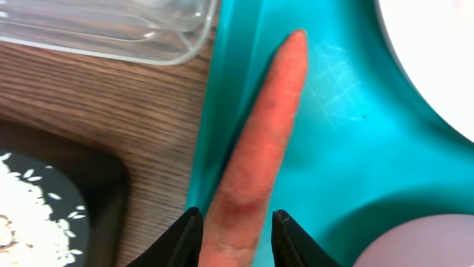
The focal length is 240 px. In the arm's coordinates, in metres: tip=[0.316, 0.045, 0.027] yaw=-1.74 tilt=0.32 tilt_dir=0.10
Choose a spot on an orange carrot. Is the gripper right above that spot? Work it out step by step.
Orange carrot: at (239, 205)
Spot straight below the gripper: (237, 209)
Gap right in the image ≈ 0.001 m
Gap up in the image ≈ 0.002 m
Image right, in the arm's axes = (cos(yaw), sin(yaw)) = (cos(-1.74), sin(-1.74)) = (-0.168, -0.986)
Image up, in the arm's axes = (-sin(yaw), cos(yaw)) = (0.986, -0.168)
Move = gap right × image right + gap up × image up = 0.001 × (-0.168, -0.986) + 0.002 × (0.986, -0.168) = (0.002, -0.001) m
Goal = tip + move = (0.316, 0.045) + (0.002, -0.001) = (0.318, 0.044) m
Length of the move = √(0.002² + (-0.001)²) = 0.002 m
Lined up (within 0.02 m)? 0.002 < 0.02, so yes
